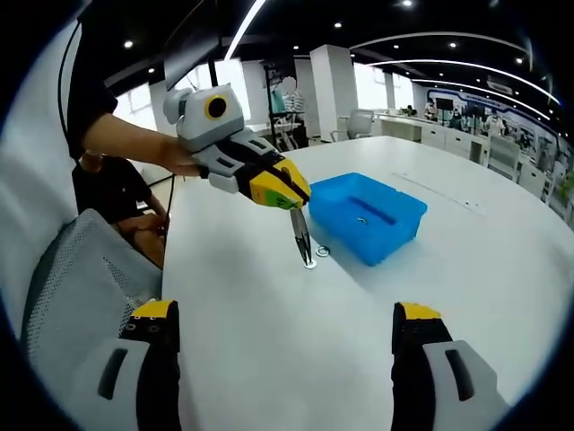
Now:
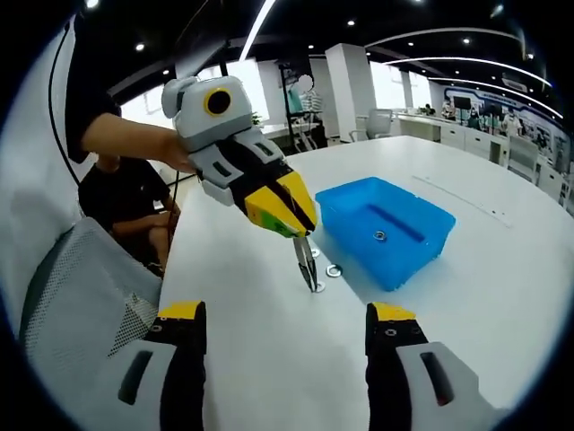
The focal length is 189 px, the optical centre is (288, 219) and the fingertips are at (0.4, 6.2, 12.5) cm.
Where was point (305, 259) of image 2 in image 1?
[301, 232]
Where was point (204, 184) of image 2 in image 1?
[210, 177]
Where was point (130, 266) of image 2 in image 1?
[131, 257]
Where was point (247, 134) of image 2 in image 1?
[241, 134]
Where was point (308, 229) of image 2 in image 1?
[305, 200]
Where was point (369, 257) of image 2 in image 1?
[353, 238]
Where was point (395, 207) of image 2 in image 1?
[373, 198]
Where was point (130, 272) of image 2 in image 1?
[131, 264]
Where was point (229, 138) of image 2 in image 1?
[226, 139]
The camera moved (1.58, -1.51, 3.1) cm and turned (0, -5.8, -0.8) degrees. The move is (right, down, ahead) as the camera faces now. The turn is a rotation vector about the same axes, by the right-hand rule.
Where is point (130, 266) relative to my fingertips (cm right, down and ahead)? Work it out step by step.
In image 1: (131, 257)
Lens distortion: too large to triangulate
Depth by eye ~ 19.9 cm
Right of the camera ~ -23.0 cm
Down from the camera ~ 6.9 cm
Offset = (right, down, depth) - fingertips = (-23.0, 6.9, 19.9) - (0.4, 6.2, 12.5) = (-23.4, 0.7, 7.4) cm
Between the fingers? no
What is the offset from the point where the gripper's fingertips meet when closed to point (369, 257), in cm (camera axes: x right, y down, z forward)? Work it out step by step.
In image 1: (353, 238)
Lens distortion: too large to triangulate
Depth by eye ~ 18.5 cm
Right of the camera ~ 8.7 cm
Down from the camera ~ 4.0 cm
Offset = (right, down, depth) - fingertips = (8.7, 4.0, 18.5) - (0.4, 6.2, 12.5) = (8.3, -2.2, 6.0) cm
Between the fingers? no
